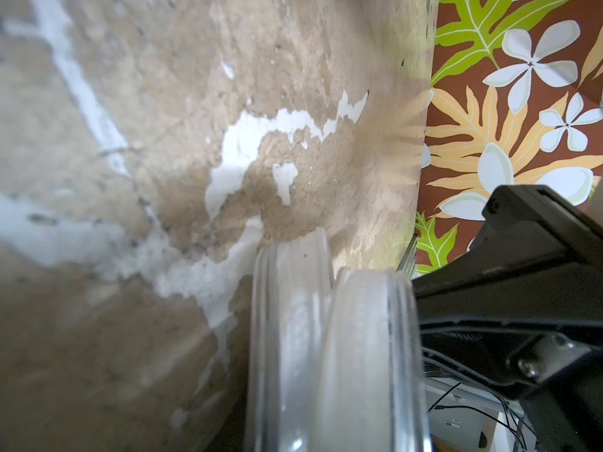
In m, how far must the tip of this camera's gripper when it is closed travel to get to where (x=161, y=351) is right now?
0.056

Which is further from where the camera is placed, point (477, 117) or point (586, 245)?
point (477, 117)

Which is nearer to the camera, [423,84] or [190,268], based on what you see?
[190,268]

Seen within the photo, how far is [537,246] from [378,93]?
0.464ft

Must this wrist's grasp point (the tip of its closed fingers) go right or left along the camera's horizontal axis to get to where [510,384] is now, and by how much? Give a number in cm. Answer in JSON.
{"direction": "right", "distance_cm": 8.1}

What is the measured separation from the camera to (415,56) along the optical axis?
1.005ft

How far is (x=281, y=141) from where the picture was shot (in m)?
0.091

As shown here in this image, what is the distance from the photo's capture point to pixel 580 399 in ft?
0.303

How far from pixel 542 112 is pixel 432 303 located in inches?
23.57

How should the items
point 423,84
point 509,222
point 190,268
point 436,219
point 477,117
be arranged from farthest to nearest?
point 436,219 → point 477,117 → point 423,84 → point 509,222 → point 190,268

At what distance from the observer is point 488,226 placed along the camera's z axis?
129mm

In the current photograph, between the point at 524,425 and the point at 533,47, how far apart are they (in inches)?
23.66

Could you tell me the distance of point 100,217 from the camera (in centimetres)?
4.8

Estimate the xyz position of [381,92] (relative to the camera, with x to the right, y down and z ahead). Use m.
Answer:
(0.063, -0.098, 0.192)

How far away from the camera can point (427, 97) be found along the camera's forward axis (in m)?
0.471

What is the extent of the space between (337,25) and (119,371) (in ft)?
0.462

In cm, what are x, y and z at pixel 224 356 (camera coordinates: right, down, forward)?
(-2.3, 3.8, 8.0)

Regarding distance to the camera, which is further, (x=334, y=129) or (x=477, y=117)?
(x=477, y=117)

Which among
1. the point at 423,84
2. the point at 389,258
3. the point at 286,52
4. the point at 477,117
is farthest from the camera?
the point at 477,117

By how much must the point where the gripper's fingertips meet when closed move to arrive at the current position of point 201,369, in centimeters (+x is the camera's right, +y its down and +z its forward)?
(-3.5, -1.2, -2.2)

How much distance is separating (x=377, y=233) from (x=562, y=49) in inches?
21.13

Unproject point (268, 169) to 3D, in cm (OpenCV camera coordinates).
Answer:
(-1.1, -1.8, 8.6)

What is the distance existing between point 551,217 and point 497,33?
1.894 feet

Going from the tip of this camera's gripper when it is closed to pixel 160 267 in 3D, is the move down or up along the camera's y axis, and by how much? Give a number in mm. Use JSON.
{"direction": "up", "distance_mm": 41}

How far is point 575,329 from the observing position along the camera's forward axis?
0.253 ft

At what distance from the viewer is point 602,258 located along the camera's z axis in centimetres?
8.5

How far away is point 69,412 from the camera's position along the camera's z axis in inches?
1.90
